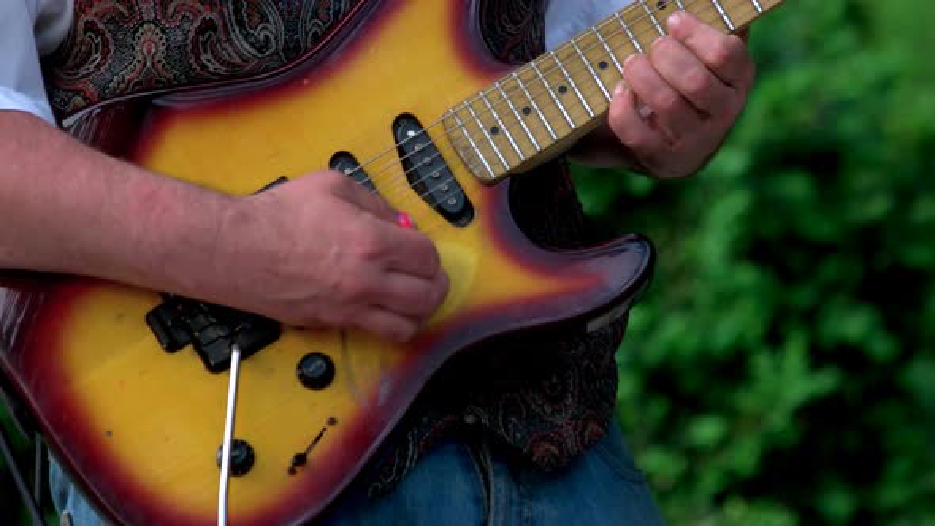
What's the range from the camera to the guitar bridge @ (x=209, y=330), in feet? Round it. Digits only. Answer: 4
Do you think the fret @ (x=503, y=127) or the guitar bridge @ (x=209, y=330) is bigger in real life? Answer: guitar bridge
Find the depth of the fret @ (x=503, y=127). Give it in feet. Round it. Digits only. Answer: 5
